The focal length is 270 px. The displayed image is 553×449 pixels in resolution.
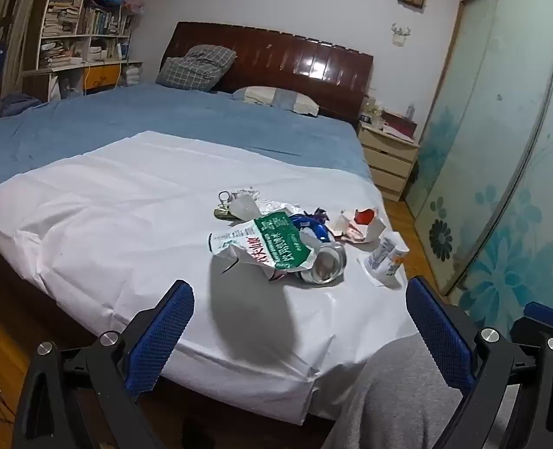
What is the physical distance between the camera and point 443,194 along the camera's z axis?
4.940 ft

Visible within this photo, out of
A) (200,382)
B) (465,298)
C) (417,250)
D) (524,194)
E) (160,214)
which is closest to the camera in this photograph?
(200,382)

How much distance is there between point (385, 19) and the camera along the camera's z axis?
159.9cm

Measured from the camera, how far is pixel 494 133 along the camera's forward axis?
3.195ft

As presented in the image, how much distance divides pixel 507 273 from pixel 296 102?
1.734 metres

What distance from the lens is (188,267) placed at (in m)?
0.326

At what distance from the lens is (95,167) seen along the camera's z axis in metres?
0.512

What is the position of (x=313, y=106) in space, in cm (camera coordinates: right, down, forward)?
(26.7, -87.1, 182.8)

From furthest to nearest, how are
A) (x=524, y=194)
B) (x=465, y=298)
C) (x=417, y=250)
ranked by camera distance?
(x=417, y=250), (x=465, y=298), (x=524, y=194)

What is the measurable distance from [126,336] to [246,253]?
0.519 feet

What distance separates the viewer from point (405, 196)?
2210mm

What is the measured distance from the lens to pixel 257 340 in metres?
0.263

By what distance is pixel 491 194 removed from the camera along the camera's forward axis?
97.8 cm

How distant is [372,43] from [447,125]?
939 millimetres

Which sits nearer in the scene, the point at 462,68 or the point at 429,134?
the point at 462,68

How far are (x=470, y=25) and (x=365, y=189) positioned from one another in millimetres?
1856

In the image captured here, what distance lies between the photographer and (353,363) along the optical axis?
0.257 meters

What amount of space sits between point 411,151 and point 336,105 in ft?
2.418

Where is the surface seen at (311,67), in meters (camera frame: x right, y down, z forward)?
(0.272, -1.313, 1.957)

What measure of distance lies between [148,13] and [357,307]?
3341mm

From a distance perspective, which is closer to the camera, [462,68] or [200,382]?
[200,382]

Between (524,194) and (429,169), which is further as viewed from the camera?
(429,169)

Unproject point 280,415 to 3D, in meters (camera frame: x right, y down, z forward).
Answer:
(0.000, 0.207, 0.236)
